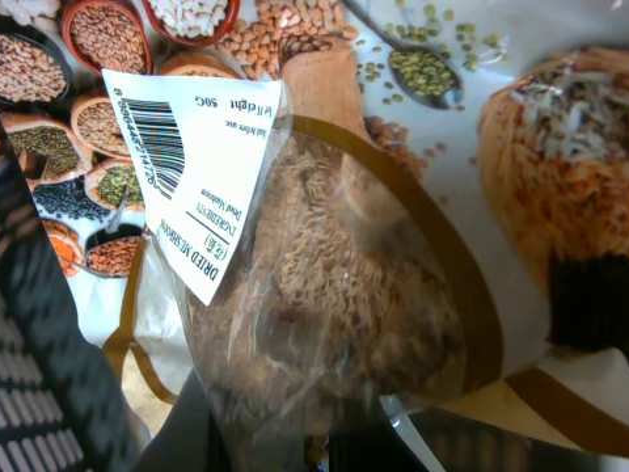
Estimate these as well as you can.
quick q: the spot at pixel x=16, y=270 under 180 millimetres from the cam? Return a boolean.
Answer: False
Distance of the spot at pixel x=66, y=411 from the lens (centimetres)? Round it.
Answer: 37 centimetres.
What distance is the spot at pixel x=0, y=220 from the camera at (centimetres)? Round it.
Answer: 35 centimetres.
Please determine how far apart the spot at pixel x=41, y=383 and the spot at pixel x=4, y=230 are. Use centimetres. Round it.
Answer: 14 centimetres.
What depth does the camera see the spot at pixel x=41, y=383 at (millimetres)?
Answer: 356 millimetres.
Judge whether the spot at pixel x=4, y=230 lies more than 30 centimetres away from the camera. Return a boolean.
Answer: True
